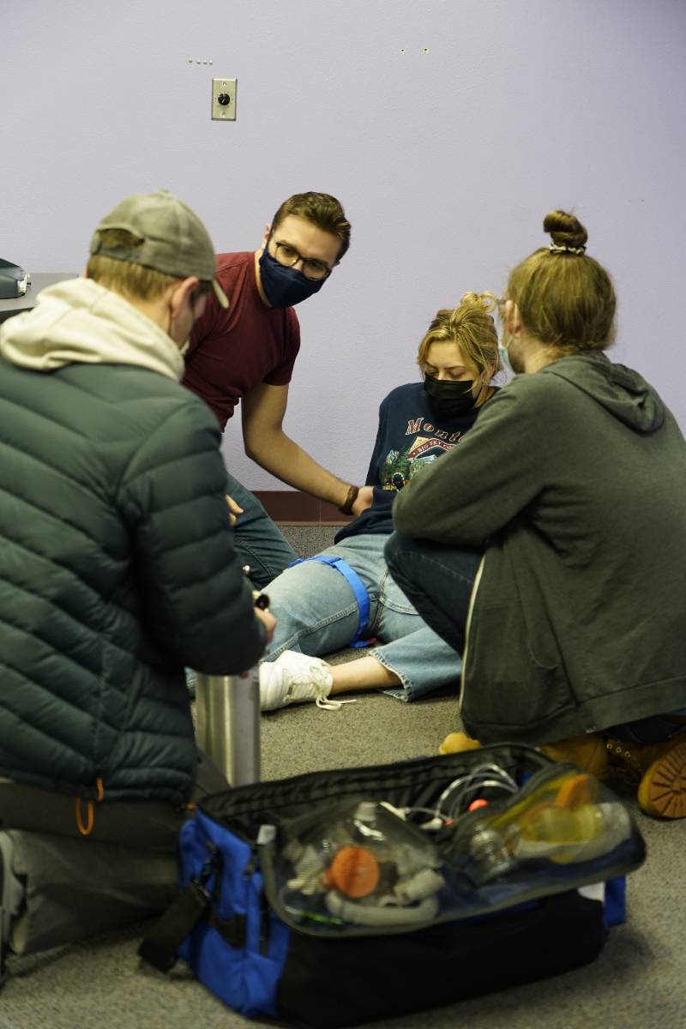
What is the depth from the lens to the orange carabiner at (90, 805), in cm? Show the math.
Edges: (100, 777), (81, 835)
Real span across the view ≈ 7.5 cm
Span in pixels = sqrt((100 - 81)^2 + (835 - 777)^2) = 61 px
Focal length ≈ 1160 px
Distance from the camera = focal length * real span / span in pixels = 1160 * 7.5 / 61 = 142.6 cm
